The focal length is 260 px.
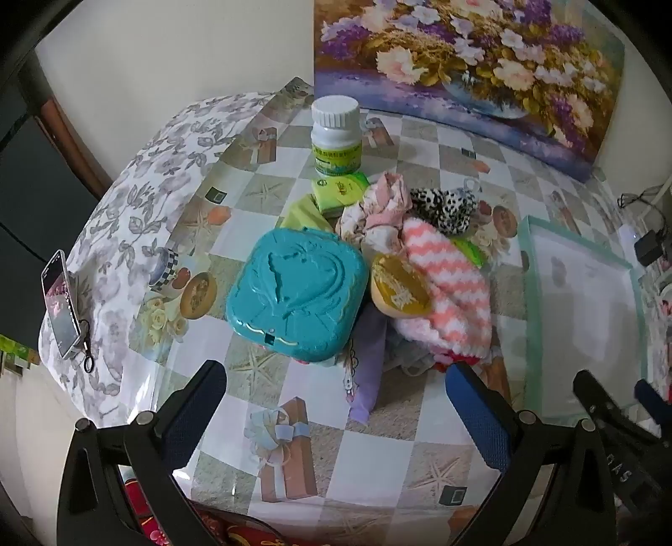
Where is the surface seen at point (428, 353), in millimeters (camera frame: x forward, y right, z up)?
(200, 78, -53)

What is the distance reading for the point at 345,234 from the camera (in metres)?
0.218

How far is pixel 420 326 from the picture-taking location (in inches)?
6.66

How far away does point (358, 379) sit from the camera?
6.79 inches

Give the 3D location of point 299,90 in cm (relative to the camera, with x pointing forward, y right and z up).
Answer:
(41.4, -7.3, 40.8)

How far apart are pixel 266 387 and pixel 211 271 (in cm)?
13.5

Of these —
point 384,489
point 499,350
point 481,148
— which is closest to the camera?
point 384,489

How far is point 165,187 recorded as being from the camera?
1.087 feet

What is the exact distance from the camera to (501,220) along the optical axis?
0.277 m

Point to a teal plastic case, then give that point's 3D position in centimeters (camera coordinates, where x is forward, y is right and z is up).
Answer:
(296, 294), at (15.2, -2.3, -0.3)

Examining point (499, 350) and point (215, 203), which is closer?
point (499, 350)

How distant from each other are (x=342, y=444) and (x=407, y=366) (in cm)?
8.8

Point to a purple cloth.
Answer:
(370, 370)

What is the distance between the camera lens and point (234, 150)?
12.44 inches

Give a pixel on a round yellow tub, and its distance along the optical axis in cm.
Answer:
(399, 290), 16.3 cm

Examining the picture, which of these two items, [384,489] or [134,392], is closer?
[384,489]

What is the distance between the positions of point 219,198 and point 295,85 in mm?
335

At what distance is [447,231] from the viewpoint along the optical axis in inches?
9.65

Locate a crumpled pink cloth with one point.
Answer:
(378, 210)

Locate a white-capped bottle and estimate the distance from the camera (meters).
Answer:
(336, 135), 0.238 meters

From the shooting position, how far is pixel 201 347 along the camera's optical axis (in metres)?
0.225

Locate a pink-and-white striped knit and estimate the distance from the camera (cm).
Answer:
(445, 290), 18.9 cm

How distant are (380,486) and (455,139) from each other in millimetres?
482
